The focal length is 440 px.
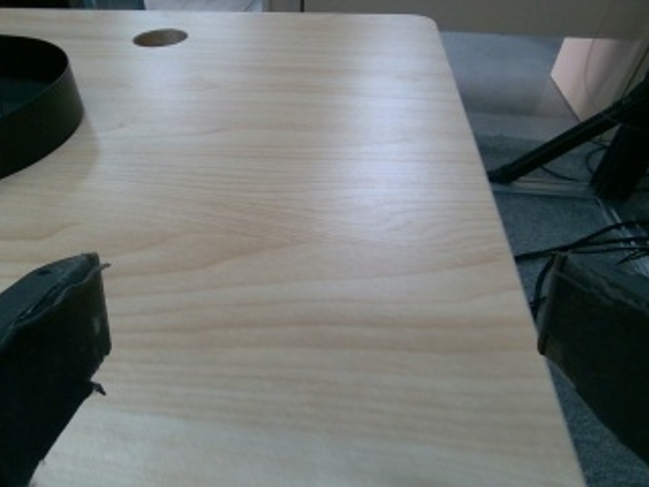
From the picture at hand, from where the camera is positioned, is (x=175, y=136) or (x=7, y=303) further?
(x=175, y=136)

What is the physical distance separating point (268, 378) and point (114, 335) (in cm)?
5.9

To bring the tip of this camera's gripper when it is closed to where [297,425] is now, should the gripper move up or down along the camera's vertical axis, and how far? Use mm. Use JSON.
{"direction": "down", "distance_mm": 49}

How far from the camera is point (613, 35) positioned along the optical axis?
1383 mm

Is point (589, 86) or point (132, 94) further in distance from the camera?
point (589, 86)

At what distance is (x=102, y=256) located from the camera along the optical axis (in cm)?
18.4

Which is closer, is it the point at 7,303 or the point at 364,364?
the point at 7,303

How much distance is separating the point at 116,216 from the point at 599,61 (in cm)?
185.9

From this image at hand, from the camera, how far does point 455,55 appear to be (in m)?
2.155

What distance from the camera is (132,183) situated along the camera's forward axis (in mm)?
224

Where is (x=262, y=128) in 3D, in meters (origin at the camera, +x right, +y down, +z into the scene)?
(-0.038, -0.070, 0.269)

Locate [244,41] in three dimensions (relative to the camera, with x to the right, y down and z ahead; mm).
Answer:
(-71, -178, 383)

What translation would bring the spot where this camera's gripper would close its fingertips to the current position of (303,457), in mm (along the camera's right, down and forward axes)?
(-6, 56, 16)

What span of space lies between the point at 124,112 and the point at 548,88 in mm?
2028

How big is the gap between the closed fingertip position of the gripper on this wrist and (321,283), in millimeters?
66

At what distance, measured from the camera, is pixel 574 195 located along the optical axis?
135.3 cm

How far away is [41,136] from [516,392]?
0.260 meters

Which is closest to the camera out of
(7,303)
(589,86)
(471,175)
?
(7,303)

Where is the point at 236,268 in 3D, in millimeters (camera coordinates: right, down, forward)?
(-37, 11, 182)

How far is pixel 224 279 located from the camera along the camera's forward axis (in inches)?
6.98

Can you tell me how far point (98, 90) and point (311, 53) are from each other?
16.9 centimetres

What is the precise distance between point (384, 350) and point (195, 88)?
244 millimetres

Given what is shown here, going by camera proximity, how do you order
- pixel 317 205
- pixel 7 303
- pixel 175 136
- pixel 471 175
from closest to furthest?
pixel 7 303, pixel 317 205, pixel 471 175, pixel 175 136

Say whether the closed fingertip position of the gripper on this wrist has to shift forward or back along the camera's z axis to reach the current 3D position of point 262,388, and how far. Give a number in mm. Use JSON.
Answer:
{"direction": "forward", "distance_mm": 31}

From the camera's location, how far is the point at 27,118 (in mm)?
223

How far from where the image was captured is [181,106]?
290 millimetres

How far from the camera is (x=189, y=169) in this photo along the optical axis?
0.235m
